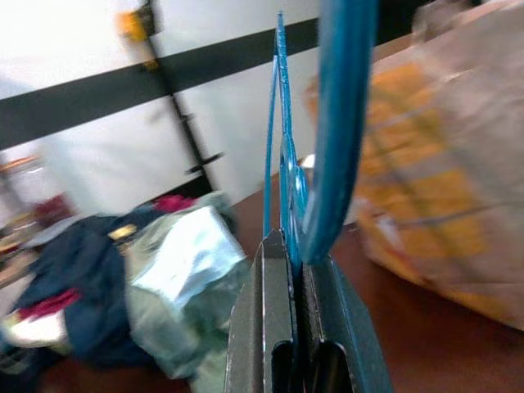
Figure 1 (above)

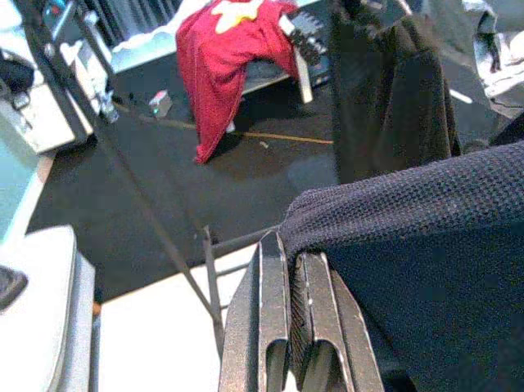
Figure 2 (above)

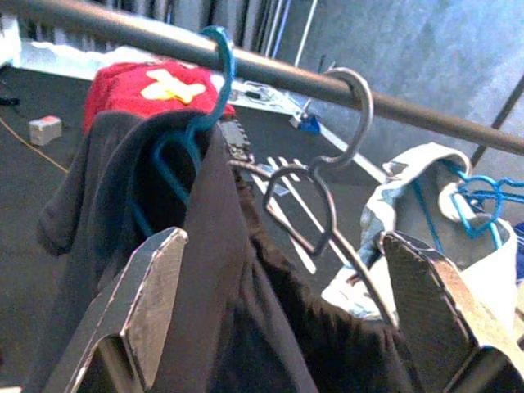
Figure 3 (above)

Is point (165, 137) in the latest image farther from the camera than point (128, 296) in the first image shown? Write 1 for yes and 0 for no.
0
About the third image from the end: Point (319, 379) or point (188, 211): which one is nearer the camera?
point (319, 379)
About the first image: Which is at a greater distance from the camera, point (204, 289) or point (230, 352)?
point (204, 289)
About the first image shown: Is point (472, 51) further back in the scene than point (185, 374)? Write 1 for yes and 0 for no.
0
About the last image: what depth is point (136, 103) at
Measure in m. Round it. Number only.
1.14
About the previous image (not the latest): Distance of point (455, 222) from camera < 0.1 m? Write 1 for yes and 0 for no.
1
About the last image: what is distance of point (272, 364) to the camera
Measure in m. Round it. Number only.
0.16
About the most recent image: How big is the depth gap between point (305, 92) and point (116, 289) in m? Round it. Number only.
0.16
